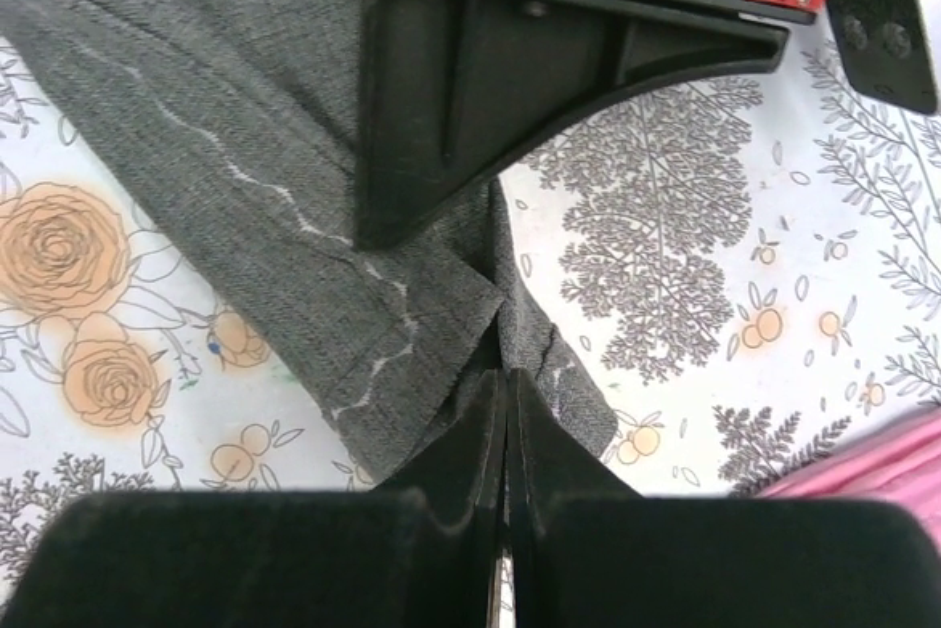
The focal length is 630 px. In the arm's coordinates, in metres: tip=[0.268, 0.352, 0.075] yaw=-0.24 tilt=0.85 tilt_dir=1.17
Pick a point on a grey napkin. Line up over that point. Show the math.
Grey napkin: at (195, 39)
Where the gripper would land: (484, 362)
Error right in the picture ≈ -0.082 m
Error up in the picture ≈ 0.093 m
Picture right, in the arm's axes = (cos(yaw), sin(yaw)) = (cos(-0.24), sin(-0.24)) = (0.971, -0.238)
Picture up, in the arm's axes = (-sin(yaw), cos(yaw)) = (0.238, 0.971)
Move = error right · picture right + error up · picture up = -0.082 · (0.971, -0.238) + 0.093 · (0.238, 0.971) = (-0.057, 0.110) m
New position = tip + move = (0.268, 0.352) + (-0.057, 0.110) = (0.211, 0.462) m
Length of the move = √((-0.057)² + 0.110²) = 0.124 m
Lined up before the move (within 0.02 m)? 0.124 ≥ 0.02, so no
